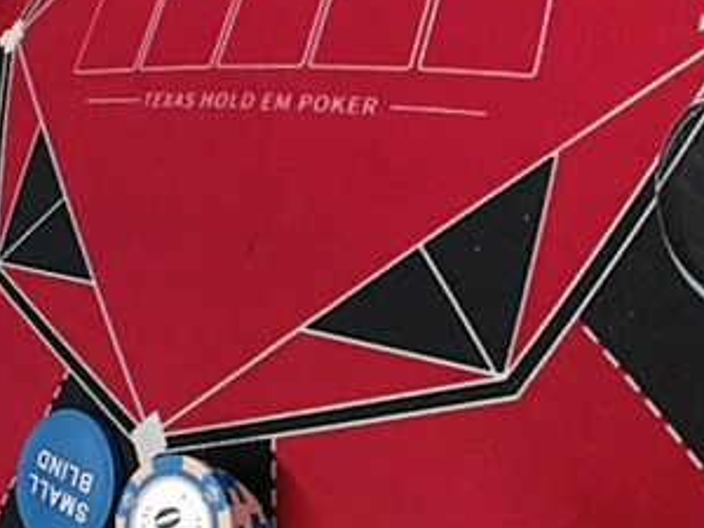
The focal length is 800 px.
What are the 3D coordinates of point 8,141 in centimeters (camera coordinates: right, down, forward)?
(-14.0, -5.3, 30.7)

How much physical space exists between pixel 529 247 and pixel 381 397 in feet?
0.175

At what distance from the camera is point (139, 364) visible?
0.242 metres

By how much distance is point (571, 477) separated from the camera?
175mm

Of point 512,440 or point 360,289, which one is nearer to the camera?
point 512,440

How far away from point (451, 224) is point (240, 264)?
0.065 m

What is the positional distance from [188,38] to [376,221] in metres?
0.109

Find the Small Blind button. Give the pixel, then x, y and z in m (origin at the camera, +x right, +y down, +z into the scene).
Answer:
(66, 484), at (-0.092, 0.069, 0.238)

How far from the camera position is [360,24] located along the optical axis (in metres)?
0.239

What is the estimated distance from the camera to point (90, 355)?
25.3cm

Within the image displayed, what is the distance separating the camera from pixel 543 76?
20.6 centimetres

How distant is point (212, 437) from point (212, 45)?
13.2cm

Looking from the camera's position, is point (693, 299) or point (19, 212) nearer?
point (693, 299)

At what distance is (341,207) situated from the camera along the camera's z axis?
0.732 ft

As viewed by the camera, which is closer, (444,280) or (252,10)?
(444,280)

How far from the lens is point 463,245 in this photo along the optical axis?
0.668ft

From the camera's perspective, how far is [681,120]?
0.181 m

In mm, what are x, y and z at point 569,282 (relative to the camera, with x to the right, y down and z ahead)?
(52, 4, 188)
